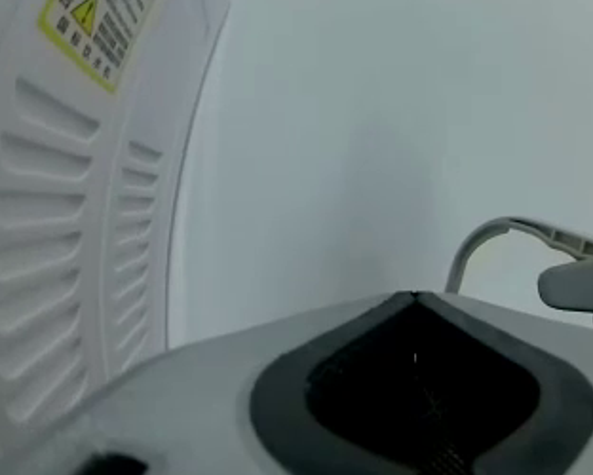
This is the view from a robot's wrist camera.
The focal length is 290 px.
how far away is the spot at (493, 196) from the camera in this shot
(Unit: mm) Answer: 288 mm
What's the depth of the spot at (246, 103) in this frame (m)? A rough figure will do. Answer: 0.24 m
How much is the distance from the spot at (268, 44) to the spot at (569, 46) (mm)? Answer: 557 mm
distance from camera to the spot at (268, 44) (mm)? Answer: 238 mm
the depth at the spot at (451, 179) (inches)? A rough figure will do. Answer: 11 in
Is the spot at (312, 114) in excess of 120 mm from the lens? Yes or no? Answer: yes
